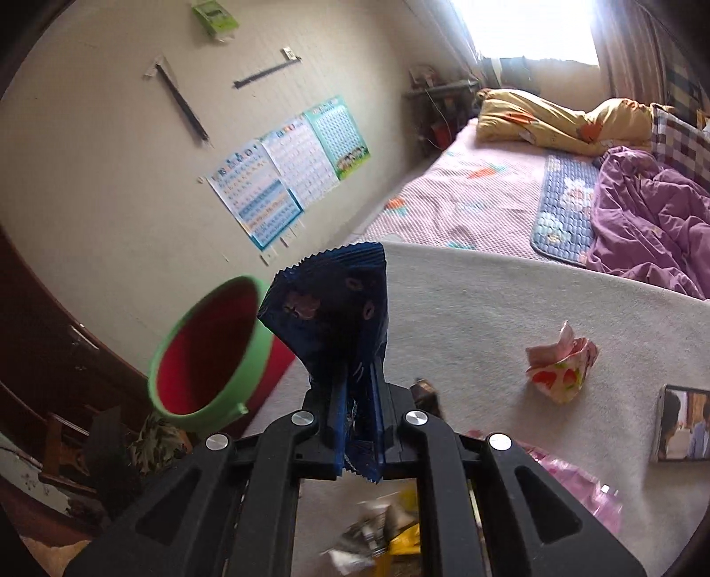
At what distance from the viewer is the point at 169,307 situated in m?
1.204

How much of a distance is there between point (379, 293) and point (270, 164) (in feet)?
5.271

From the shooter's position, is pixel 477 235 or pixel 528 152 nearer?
pixel 477 235

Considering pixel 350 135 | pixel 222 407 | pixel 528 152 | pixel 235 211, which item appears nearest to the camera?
pixel 222 407

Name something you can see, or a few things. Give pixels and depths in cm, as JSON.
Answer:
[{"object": "creased dark-blue foil wrapper", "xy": [333, 318], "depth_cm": 10.8}]

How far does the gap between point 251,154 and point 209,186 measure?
1.011 feet

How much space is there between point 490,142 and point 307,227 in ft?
4.114

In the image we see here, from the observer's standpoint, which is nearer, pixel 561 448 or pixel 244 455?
pixel 244 455

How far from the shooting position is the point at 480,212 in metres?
0.876

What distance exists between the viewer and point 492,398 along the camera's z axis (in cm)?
20.5

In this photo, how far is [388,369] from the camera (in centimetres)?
26.8

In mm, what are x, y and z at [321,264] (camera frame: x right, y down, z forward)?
(-13, -13, 102)

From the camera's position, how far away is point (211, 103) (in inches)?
40.28

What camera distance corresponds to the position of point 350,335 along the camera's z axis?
0.109 meters

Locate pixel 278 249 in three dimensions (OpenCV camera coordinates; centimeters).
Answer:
(-47.3, -30.3, 161.6)

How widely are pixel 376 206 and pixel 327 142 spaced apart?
686mm

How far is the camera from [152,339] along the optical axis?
1.159 m

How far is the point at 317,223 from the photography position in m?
1.780
